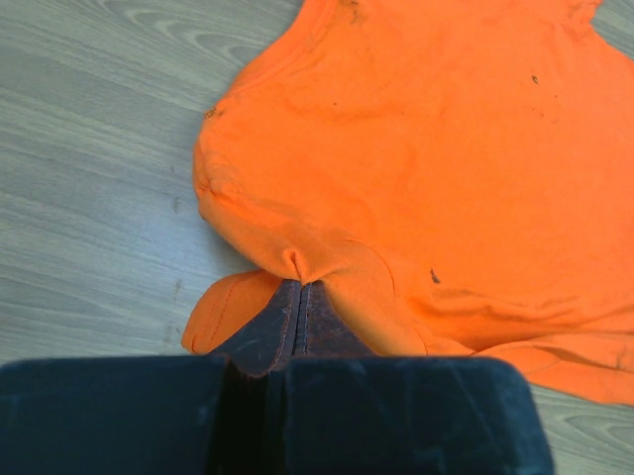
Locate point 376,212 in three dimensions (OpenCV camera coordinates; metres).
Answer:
(0.045, -0.024, 0.303)

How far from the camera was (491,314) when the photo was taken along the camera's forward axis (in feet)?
1.017

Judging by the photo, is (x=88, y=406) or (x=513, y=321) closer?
(x=88, y=406)

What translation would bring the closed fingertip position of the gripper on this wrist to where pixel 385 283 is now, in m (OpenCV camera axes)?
(0.053, 0.013, 0.129)

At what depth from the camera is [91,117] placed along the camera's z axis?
0.264 meters

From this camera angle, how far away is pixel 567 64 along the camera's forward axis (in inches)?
15.18

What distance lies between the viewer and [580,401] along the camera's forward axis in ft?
1.076

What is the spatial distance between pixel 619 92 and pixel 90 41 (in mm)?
491

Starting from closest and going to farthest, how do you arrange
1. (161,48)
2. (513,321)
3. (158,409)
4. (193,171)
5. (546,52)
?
(158,409) → (193,171) → (161,48) → (513,321) → (546,52)

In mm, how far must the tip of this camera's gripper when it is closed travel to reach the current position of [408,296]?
159

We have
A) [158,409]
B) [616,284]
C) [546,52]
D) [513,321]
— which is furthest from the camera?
[546,52]

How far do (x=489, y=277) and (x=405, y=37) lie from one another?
0.218 m

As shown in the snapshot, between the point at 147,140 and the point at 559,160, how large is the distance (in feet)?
1.175

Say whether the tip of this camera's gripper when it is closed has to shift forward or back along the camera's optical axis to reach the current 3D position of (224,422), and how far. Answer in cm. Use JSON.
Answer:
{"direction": "back", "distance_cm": 10.8}

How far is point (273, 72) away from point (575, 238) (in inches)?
11.83

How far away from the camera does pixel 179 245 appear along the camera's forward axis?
26.6 cm

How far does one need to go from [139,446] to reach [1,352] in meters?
0.273

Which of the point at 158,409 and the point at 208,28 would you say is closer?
the point at 158,409

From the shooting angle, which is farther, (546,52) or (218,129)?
(546,52)

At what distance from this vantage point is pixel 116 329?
0.248 meters

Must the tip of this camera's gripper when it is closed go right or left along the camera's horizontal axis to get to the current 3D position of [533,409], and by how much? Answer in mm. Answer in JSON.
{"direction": "right", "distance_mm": 23}

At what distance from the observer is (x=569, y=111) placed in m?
0.375

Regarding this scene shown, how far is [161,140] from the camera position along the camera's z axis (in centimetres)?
27.4

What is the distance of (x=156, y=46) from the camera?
28.3cm

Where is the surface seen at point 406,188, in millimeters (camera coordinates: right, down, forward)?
(70, -44, 313)

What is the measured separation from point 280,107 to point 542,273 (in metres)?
0.261

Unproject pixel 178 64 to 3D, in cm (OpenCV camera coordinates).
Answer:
(-10.4, -13.2, 28.5)
